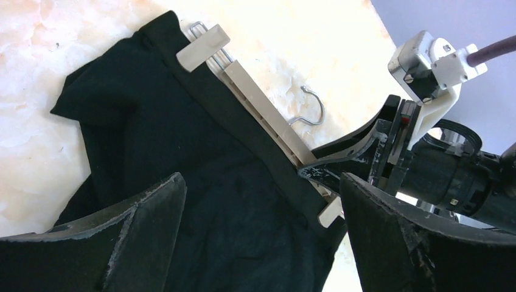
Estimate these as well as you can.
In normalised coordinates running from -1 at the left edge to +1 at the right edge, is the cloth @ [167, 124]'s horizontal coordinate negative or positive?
negative
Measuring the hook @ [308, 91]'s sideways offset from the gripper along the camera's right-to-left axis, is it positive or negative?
negative
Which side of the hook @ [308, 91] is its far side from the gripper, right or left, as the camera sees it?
right
